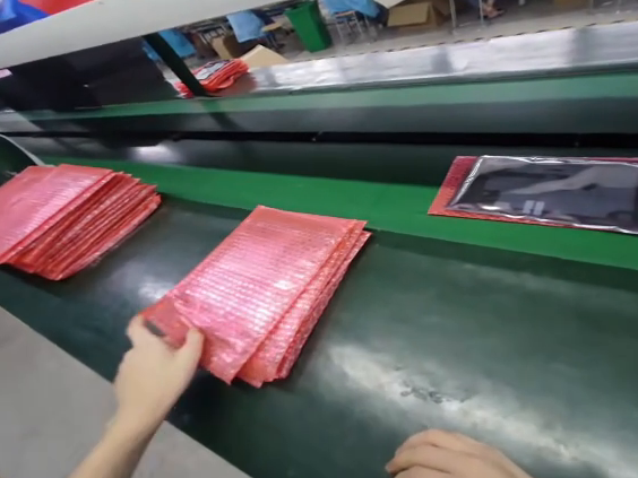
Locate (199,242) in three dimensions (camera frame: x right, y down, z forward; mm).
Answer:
(-227, 3, 763)

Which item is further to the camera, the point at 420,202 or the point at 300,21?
the point at 300,21

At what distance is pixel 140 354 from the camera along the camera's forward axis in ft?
1.504

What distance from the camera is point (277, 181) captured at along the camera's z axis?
30.45 inches

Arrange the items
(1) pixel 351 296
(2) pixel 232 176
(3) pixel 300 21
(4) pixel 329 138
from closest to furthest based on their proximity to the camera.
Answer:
(1) pixel 351 296 < (2) pixel 232 176 < (4) pixel 329 138 < (3) pixel 300 21

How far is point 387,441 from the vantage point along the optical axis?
1.318ft

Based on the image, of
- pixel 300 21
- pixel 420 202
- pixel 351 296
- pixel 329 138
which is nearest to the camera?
pixel 351 296

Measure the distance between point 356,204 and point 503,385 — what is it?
39.4cm

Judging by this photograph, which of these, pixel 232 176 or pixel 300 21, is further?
pixel 300 21

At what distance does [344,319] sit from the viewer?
1.650ft

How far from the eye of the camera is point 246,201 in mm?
773

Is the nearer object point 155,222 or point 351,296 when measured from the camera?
point 351,296

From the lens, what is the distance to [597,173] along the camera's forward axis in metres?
0.504

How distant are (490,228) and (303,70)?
1.147 m

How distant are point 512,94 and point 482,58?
22.1cm

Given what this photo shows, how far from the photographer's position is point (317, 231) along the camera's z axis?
0.556 m

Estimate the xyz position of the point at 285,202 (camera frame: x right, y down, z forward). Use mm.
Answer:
(-64, -97, 729)

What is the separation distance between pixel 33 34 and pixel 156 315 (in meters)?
0.502

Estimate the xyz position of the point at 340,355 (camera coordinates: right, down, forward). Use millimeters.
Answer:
(28, 178, 473)

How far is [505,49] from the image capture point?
0.889m

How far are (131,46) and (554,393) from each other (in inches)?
86.95

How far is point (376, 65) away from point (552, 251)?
3.269 feet

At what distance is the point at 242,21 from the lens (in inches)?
126.33
